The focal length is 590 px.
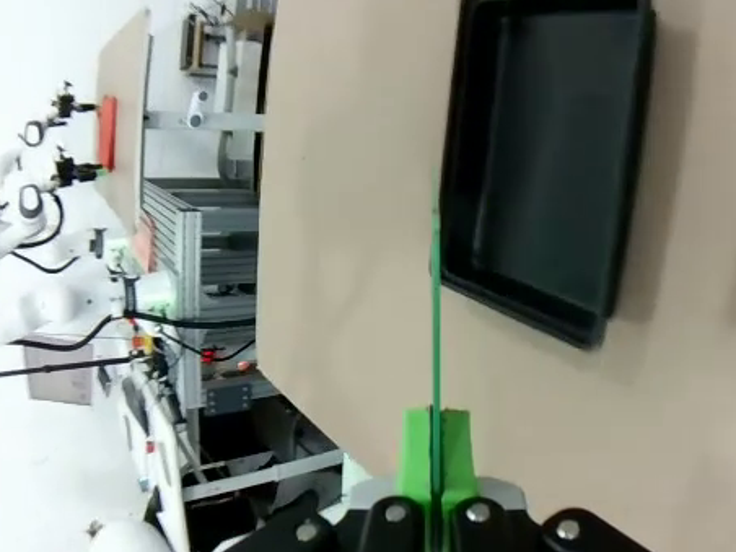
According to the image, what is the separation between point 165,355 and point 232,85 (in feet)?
3.34

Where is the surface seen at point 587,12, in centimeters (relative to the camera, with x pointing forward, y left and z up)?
(28.7, -11.9, 14.9)

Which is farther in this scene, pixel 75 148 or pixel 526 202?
pixel 75 148

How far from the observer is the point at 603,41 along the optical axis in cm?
28.2

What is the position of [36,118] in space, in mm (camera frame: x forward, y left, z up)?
(2557, 1697, 793)

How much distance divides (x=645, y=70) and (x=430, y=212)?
202mm

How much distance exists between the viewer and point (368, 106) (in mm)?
481

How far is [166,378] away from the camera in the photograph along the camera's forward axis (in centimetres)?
175.5

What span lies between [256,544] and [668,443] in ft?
0.81

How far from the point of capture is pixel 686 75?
244mm

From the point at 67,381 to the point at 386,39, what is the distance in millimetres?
2627

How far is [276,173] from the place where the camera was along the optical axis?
649 mm

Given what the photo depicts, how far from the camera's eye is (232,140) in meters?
2.16

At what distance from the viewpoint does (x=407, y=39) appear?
0.43 metres

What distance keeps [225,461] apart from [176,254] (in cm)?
130.8

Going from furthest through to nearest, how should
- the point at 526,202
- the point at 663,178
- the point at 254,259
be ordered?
1. the point at 254,259
2. the point at 526,202
3. the point at 663,178

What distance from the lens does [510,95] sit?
1.133ft

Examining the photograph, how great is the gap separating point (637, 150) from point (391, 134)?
235 mm

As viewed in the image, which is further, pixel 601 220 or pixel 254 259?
pixel 254 259

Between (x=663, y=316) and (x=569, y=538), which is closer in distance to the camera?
(x=569, y=538)

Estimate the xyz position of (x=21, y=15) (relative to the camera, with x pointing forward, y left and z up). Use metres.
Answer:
(2.366, 1.773, 1.296)

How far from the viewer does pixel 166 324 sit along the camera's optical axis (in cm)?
156.5

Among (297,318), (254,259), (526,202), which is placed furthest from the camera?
(254,259)
